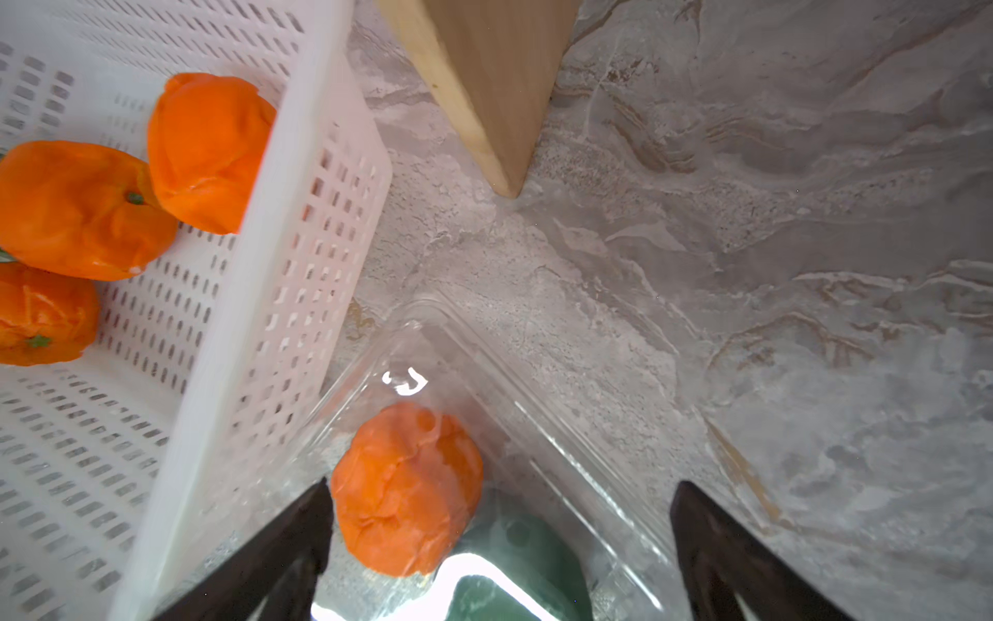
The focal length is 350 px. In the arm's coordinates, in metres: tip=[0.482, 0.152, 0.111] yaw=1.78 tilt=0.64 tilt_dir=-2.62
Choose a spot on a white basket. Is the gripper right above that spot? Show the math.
White basket: at (201, 369)
Spot straight below the gripper: (537, 433)
Error right in the image ≈ -0.093 m
Error up in the image ≈ 0.033 m
Image right, in the arm's axes = (cos(yaw), sin(yaw)) = (cos(1.78), sin(1.78)) = (-0.208, 0.978)
Image up, in the arm's axes = (-sin(yaw), cos(yaw)) = (-0.978, -0.208)
Move = error right · image right + error up · image up = -0.093 · (-0.208, 0.978) + 0.033 · (-0.978, -0.208) = (-0.013, -0.098) m
Goal = tip + move = (0.482, 0.152) + (-0.013, -0.098) = (0.469, 0.054) m
Length of the move = √((-0.013)² + (-0.098)²) = 0.099 m
Lined up (within 0.02 m)? 0.099 ≥ 0.02, so no
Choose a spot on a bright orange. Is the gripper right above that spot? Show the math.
Bright orange: at (212, 117)
Spot straight below the gripper: (537, 433)
Error right in the image ≈ -0.150 m
Error up in the image ≈ 0.144 m
Image right, in the arm's axes = (cos(yaw), sin(yaw)) = (cos(1.78), sin(1.78)) = (-0.208, 0.978)
Image up, in the arm's axes = (-sin(yaw), cos(yaw)) = (-0.978, -0.208)
Move = error right · image right + error up · image up = -0.150 · (-0.208, 0.978) + 0.144 · (-0.978, -0.208) = (-0.110, -0.177) m
Goal = tip + move = (0.482, 0.152) + (-0.110, -0.177) = (0.372, -0.025) m
Length of the move = √((-0.110)² + (-0.177)²) = 0.208 m
Lined up (within 0.02 m)? 0.208 ≥ 0.02, so no
